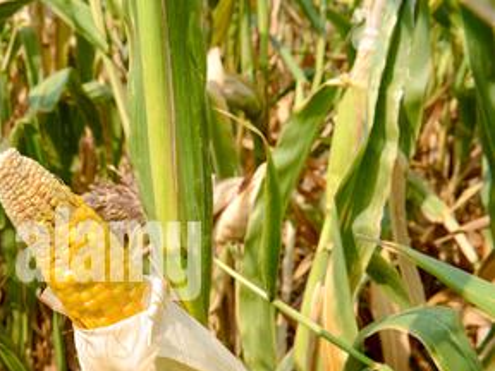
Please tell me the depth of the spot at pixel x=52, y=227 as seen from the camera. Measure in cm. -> about 87.9 centimetres
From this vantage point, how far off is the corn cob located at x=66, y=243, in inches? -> about 34.7 inches
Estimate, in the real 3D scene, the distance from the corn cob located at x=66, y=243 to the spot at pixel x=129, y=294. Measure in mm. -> about 57 millimetres
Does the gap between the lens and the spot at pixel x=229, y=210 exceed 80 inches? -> nope
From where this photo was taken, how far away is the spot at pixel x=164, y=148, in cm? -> about 95.7 centimetres
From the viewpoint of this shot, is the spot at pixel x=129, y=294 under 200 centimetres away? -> yep
